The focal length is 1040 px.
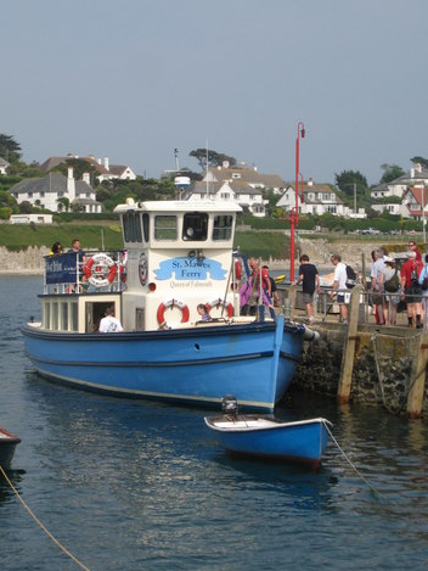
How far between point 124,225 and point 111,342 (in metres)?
3.89

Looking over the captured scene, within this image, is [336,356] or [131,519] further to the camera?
[336,356]

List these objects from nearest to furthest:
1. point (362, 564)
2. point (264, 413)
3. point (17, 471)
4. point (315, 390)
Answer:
point (362, 564)
point (17, 471)
point (264, 413)
point (315, 390)

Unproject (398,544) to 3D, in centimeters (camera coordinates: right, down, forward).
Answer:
(291, 409, 1661)

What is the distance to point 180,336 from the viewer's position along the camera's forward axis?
2578cm

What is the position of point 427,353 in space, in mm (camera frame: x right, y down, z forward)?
(4971, 1585, 24349)

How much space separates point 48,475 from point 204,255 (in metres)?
9.64

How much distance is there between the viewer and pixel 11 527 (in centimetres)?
1782

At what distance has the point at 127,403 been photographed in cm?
2834

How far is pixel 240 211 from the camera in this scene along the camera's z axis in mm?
29278

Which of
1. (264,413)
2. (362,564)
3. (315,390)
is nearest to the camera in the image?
(362,564)

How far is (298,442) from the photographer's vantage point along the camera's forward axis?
68.3 feet

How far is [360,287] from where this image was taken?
2712 centimetres

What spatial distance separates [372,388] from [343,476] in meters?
6.27

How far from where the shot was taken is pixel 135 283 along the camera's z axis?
29.6 meters

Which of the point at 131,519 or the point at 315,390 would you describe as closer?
the point at 131,519

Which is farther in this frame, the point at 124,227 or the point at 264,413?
the point at 124,227

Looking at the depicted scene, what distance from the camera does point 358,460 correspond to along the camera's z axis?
858 inches

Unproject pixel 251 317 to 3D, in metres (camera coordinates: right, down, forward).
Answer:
(0.97, 0.83, 27.43)

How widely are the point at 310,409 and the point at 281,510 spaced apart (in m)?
9.13

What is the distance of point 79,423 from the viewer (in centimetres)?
2627

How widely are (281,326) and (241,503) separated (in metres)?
6.20

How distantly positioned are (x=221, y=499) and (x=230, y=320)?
7835 mm
